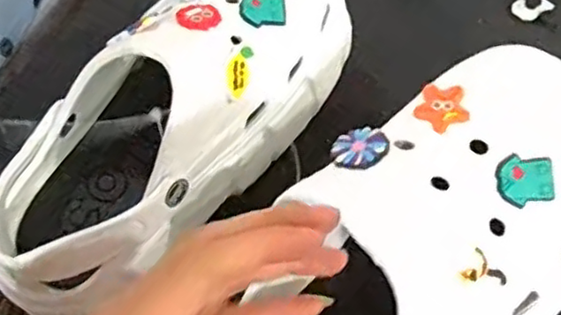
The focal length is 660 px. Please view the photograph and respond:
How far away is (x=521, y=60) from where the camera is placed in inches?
12.99

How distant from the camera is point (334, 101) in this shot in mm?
427

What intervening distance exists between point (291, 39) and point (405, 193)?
11.4 cm

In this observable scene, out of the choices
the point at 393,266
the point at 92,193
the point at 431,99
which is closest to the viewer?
the point at 393,266

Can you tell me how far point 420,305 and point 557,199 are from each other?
8.1cm

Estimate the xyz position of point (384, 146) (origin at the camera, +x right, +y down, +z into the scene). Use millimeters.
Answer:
(47, -5, 306)

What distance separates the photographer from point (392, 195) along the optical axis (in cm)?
29.7

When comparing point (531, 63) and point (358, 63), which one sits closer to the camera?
point (531, 63)

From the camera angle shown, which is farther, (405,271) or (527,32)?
(527,32)

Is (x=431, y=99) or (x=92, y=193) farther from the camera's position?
(x=92, y=193)

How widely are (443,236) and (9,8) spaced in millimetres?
393

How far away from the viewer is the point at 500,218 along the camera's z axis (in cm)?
30.3

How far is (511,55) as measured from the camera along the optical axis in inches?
13.06

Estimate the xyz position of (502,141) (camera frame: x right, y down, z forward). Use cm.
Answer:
(9.9, -0.8, 30.9)

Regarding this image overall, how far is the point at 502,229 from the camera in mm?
303

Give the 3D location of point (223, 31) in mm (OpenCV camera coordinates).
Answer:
(-30, -66, 342)

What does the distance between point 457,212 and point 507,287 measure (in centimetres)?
3.7

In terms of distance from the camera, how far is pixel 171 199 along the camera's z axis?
32.6cm

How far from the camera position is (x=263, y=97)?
35.7 centimetres

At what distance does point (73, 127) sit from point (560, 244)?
0.831 ft

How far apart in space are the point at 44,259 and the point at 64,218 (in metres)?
0.04

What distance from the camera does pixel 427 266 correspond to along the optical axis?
28.6 centimetres

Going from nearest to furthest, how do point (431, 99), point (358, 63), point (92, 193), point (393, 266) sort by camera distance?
point (393, 266), point (431, 99), point (92, 193), point (358, 63)
